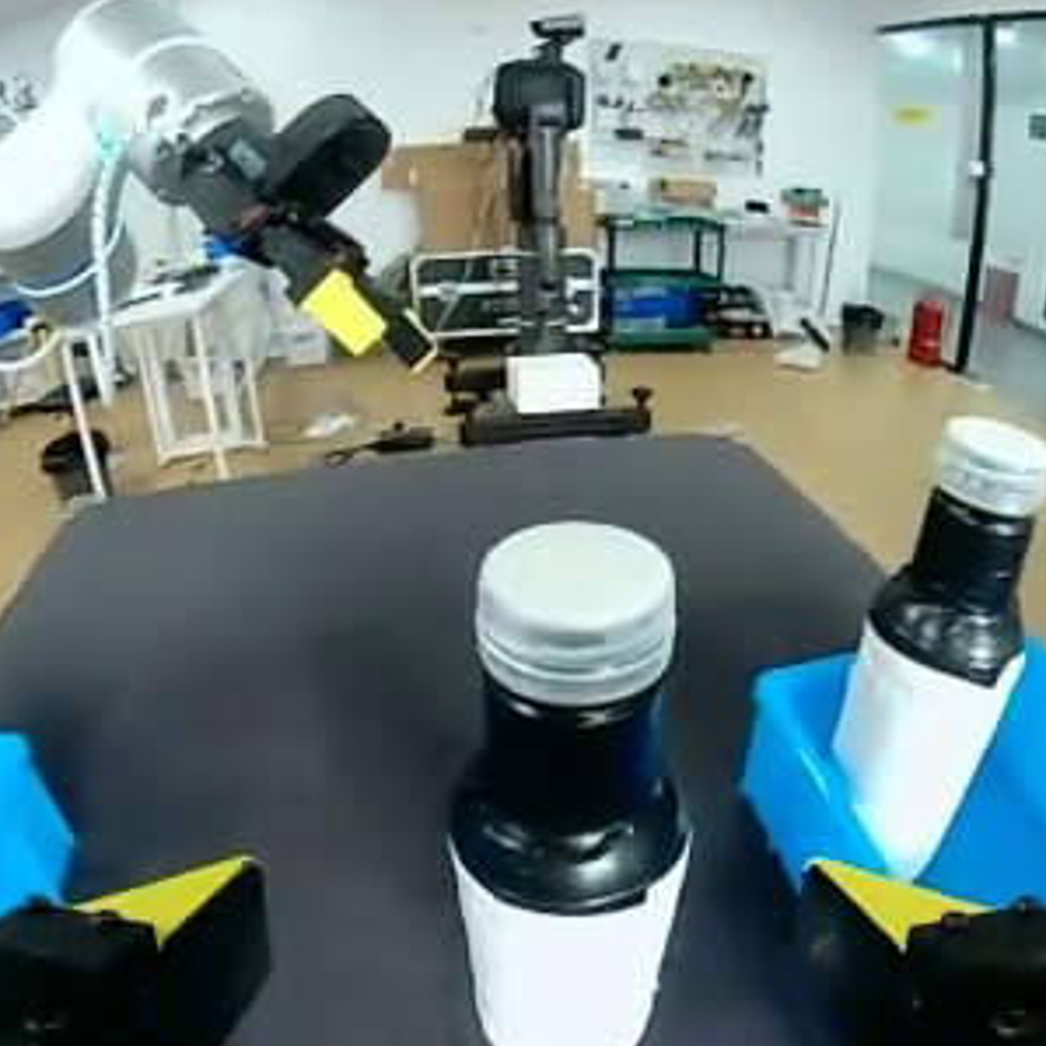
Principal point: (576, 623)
Compute the position of the bottle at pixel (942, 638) relative to the camera in centimeters. Axis convention: x right, y up, z forward.
[12.8, -0.8, 22.9]
